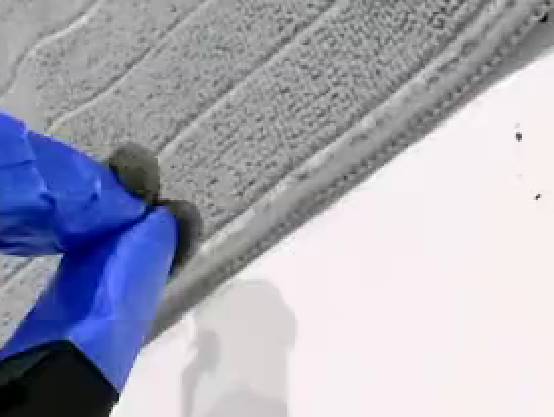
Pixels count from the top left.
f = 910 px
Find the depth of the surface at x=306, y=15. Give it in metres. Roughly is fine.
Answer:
0.17 metres
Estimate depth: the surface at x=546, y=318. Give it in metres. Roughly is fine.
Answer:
0.13 metres
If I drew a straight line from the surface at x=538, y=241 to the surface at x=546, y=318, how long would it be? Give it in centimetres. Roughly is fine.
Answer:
1 centimetre
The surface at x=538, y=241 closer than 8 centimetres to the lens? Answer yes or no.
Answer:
No
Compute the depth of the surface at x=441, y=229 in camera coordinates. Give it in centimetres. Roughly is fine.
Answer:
14 centimetres
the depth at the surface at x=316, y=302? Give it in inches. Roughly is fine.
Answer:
6 inches
